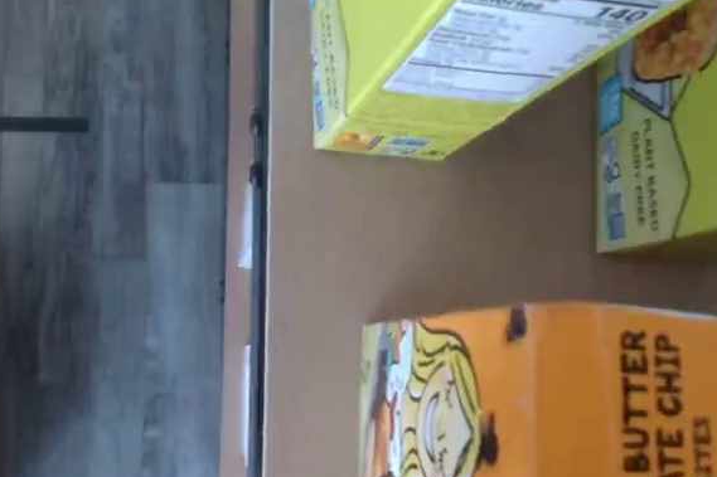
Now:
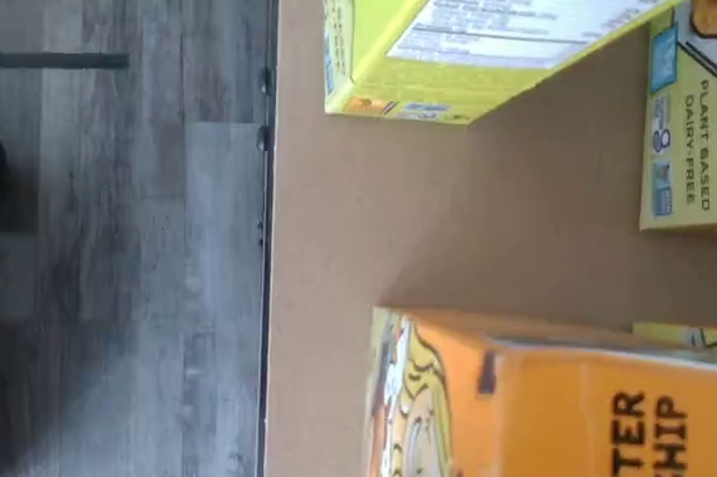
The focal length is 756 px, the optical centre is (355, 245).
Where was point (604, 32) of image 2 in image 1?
[567, 66]
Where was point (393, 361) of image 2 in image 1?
[396, 361]
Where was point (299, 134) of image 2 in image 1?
[290, 168]
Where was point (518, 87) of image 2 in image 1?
[491, 120]
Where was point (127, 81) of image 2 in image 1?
[88, 144]
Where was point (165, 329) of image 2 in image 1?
[124, 389]
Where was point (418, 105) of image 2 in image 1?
[402, 139]
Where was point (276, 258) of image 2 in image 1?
[271, 282]
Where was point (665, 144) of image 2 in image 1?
[616, 175]
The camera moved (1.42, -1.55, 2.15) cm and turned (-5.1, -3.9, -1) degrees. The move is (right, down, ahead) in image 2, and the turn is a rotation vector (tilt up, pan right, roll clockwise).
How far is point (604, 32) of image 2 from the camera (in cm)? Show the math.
Same point in image 1: (567, 66)
Lens distortion: small
Without the rotation = (567, 66) rotated by (5.1, 3.9, 1) degrees = (634, -7)
Shift in y = -7 − 32 = -39 px
Pixels from centre = -7 − 245 = -252 px
Depth = (focal length × move down − pixels from centre × move ahead) ÷ shift = (756 × (-1.55) − (-252) × 2.15) ÷ (-39) = (-1171.8 − (-541.8)) ÷ (-39) = -630 ÷ (-39) = 16.2 cm
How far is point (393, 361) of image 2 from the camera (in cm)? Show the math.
Same point in image 1: (396, 361)
Lens distortion: small
Without the rotation = (396, 361) rotated by (5.1, 3.9, 1) degrees = (446, 294)
Shift in y = 294 − 361 = -67 px
Pixels from centre = 294 − 245 = 49 px
Depth = (focal length × move down − pixels from centre × move ahead) ÷ shift = (756 × (-1.55) − 49 × 2.15) ÷ (-67) = (-1171.8 − 105.35) ÷ (-67) = -1277.15 ÷ (-67) = 19.1 cm
